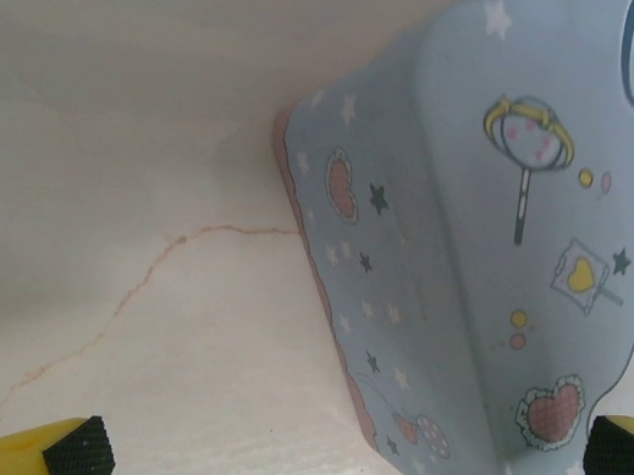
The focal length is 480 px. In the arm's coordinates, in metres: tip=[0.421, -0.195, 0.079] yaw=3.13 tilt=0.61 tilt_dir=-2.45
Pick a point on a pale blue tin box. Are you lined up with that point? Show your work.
Pale blue tin box: at (508, 187)
Spot straight below the gripper: (253, 367)
Error right in the image ≈ 0.020 m
Error up in the image ≈ 0.048 m
Image right, in the arm's axes = (cos(yaw), sin(yaw)) = (cos(3.13), sin(3.13)) = (-1.000, 0.012)
Image up, in the arm's axes = (-sin(yaw), cos(yaw)) = (-0.012, -1.000)
Move = error right × image right + error up × image up = 0.020 × (-1.000, 0.012) + 0.048 × (-0.012, -1.000) = (-0.021, -0.048) m
Target = tip + move = (0.421, -0.195) + (-0.021, -0.048) = (0.400, -0.243) m
Length of the move = √((-0.021)² + (-0.048)²) = 0.052 m
Lined up (within 0.02 m)? 0.052 ≥ 0.02, so no
